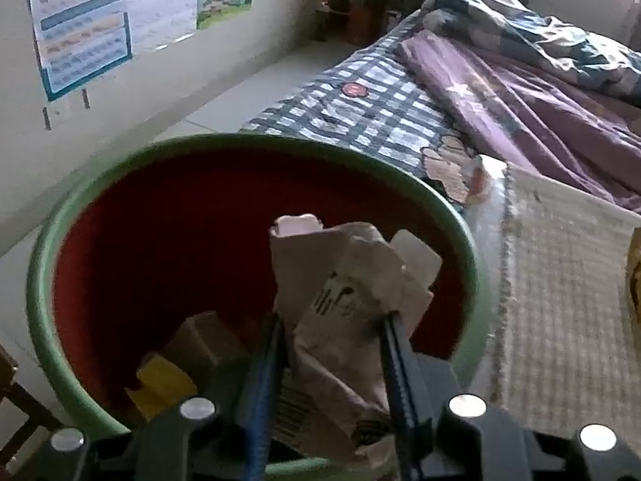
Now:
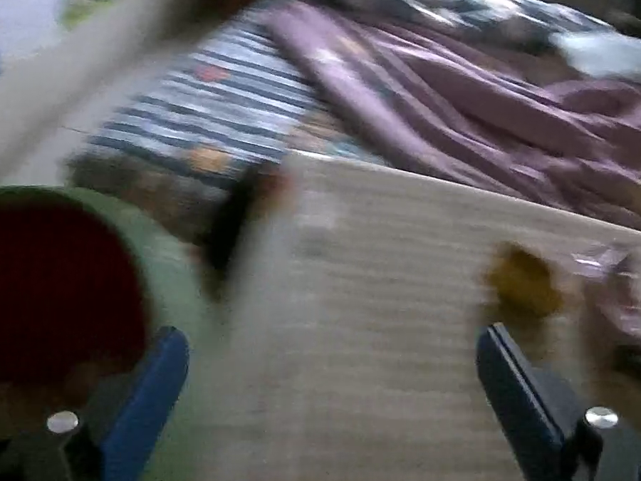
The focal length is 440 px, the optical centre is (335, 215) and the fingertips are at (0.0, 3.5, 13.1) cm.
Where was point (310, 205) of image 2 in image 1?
[499, 196]
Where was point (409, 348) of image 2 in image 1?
[582, 308]
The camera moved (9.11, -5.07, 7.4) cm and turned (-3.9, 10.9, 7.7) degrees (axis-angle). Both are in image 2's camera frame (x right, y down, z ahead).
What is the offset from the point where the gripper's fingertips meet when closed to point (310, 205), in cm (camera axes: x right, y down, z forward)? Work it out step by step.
Same point in image 1: (499, 196)
Lens distortion: too large to triangulate
Estimated depth ~ 31.9 cm
Right of the camera = (x - centre x) * depth / focal length = (310 - 335) * 31.9 / 440 = -1.8 cm
Down from the camera = (y - centre y) * depth / focal length = (205 - 215) * 31.9 / 440 = -0.7 cm
From the fingertips = (right, down, depth) - fingertips = (-1.8, -0.7, 31.9) - (0.0, 3.5, 13.1) = (-1.8, -4.2, 18.8) cm
Between the fingers? no
